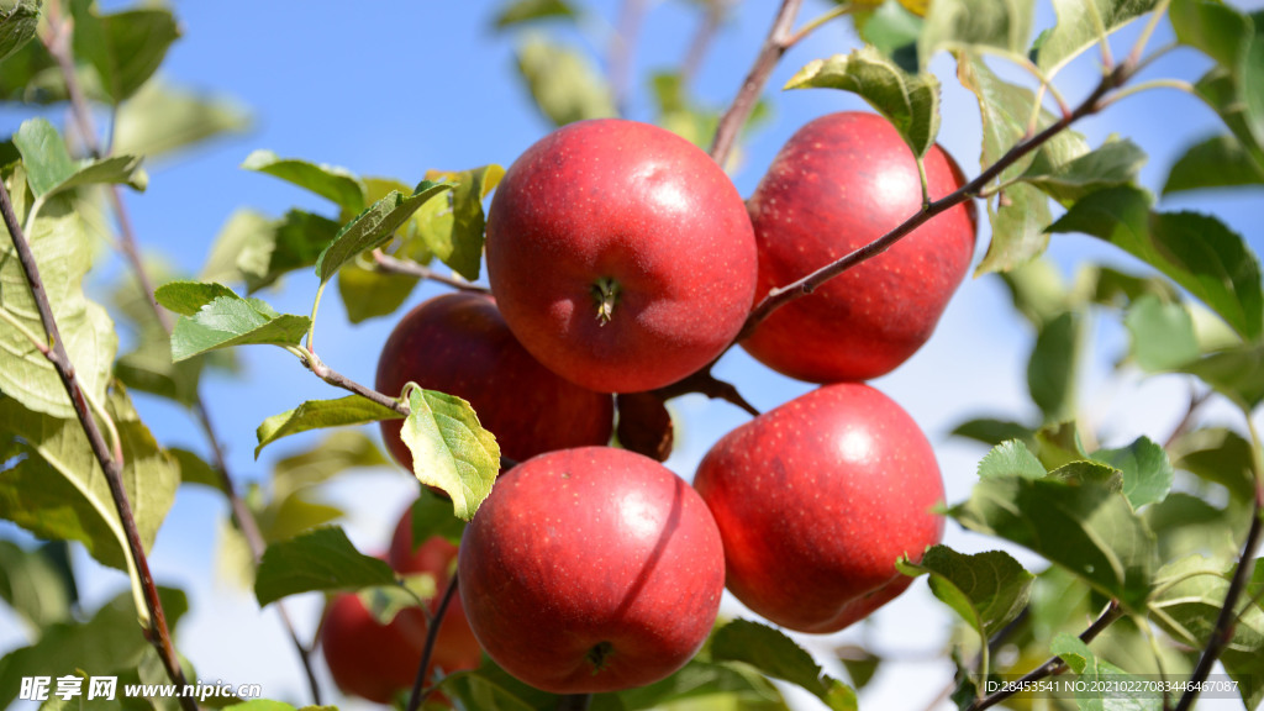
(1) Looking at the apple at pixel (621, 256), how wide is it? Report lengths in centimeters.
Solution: about 7.6 centimeters
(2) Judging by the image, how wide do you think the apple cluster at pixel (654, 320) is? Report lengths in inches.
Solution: about 7.2 inches
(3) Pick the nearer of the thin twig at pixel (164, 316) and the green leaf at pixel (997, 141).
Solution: the green leaf
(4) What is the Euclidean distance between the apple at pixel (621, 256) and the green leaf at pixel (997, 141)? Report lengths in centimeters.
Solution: about 10.8 centimeters
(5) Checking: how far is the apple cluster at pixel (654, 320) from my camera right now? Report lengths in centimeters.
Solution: about 39.3 centimeters
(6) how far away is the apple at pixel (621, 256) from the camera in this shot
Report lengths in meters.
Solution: about 0.388 meters
